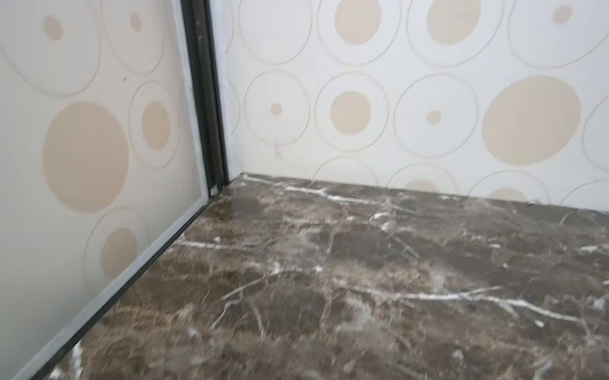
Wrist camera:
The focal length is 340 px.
What's the range from the camera to the spot at (466, 40)?
[A] 0.435 metres
[B] 0.202 metres
[A]
Between the spot at (62, 239) and the spot at (264, 97), what's closest to the camera?
[A] the spot at (62, 239)
[B] the spot at (264, 97)
[A]
Straight-line distance, the spot at (594, 42) to the spot at (450, 93)?
[A] 0.023 metres
[B] 0.042 metres
[C] 0.148 metres
[D] 0.079 metres
[C]
Along the viewing direction, how far away is the spot at (156, 182)?
[A] 0.286 metres
[B] 0.441 metres
[B]
What is the distance between the spot at (339, 106) and the spot at (466, 40), measured point to point?
[A] 0.080 metres
[B] 0.038 metres
[C] 0.359 metres
[D] 0.170 metres
[D]
Give me the depth of the spot at (450, 93).
[A] 0.461 metres
[B] 0.959 metres
[A]
